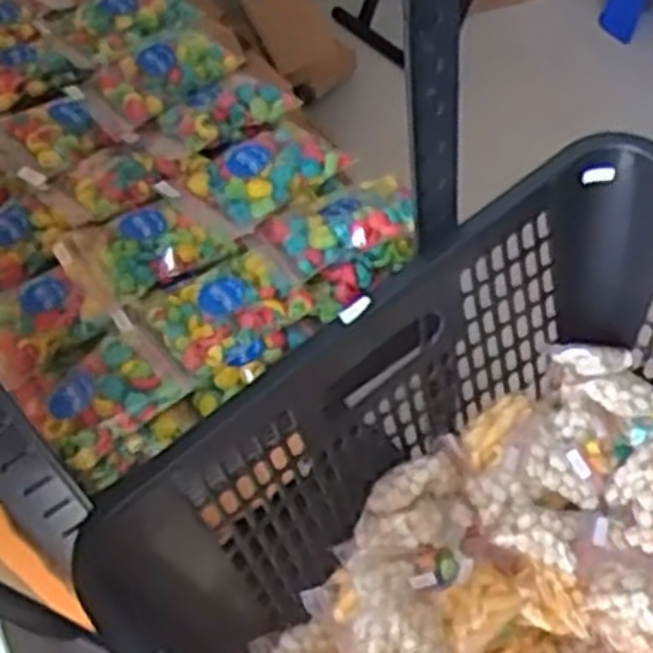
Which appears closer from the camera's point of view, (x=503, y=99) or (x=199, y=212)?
(x=199, y=212)

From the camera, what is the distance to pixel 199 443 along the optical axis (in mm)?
544

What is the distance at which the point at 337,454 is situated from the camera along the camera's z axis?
63.8cm

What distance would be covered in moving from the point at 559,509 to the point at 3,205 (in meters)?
0.420

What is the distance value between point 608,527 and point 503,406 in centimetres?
10.5

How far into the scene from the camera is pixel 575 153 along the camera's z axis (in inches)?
23.18

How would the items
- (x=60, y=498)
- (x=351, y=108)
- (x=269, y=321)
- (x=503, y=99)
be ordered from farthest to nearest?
(x=503, y=99) → (x=351, y=108) → (x=269, y=321) → (x=60, y=498)

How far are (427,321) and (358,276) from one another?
0.053 meters

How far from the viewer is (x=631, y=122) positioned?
6.148 ft

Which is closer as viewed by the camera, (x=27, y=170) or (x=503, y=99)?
(x=27, y=170)

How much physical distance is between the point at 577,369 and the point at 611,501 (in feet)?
0.298

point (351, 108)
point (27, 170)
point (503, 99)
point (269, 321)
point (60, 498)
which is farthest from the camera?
point (503, 99)

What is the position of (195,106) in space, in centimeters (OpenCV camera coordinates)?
(-8.8, -14.8, 66.5)

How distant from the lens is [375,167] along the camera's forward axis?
152.0 centimetres

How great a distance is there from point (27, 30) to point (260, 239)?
263 mm

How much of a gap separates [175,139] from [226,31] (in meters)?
0.783

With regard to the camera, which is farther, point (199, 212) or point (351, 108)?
point (351, 108)

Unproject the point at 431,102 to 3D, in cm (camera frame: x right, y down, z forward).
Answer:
(5.3, -11.2, 49.2)

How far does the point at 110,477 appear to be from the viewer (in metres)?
0.569

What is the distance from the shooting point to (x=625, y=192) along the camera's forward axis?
24.63 inches

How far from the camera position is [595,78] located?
1.788 m

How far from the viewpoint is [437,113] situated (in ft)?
1.640

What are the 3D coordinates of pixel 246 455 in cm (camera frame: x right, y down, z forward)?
(-4.6, 7.4, 57.9)
